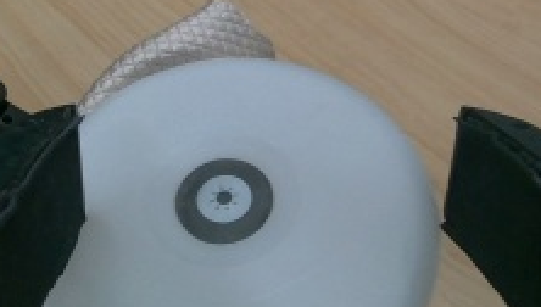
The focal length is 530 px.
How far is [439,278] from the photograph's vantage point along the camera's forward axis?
22.1 cm

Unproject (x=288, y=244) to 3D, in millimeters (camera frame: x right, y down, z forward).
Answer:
(3, 18, 107)

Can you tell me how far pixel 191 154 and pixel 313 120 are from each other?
0.030m

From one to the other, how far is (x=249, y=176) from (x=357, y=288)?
0.030 meters

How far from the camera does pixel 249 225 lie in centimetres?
10.4

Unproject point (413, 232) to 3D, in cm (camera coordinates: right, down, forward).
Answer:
(2.7, 1.5, 10.8)

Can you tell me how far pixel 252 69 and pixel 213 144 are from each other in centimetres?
2.4

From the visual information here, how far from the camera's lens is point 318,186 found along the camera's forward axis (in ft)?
0.373

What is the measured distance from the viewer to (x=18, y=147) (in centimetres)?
7.4

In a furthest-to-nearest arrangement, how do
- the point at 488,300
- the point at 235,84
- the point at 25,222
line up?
1. the point at 488,300
2. the point at 235,84
3. the point at 25,222

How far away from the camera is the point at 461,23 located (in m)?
0.310

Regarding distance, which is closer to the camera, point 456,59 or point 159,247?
point 159,247

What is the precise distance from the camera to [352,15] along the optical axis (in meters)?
0.319

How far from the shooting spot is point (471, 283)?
0.219m

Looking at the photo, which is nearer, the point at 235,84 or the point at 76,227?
the point at 76,227

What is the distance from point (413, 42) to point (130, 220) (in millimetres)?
248

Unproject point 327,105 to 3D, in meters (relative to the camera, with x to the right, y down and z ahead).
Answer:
(0.012, -0.010, 0.111)

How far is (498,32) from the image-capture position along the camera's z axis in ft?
0.998

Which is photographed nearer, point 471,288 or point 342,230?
point 342,230

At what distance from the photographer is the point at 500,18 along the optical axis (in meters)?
0.312

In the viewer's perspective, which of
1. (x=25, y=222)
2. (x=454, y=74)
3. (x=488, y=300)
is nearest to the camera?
(x=25, y=222)

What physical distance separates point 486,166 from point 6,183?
0.073 m

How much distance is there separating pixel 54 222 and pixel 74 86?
0.779 ft
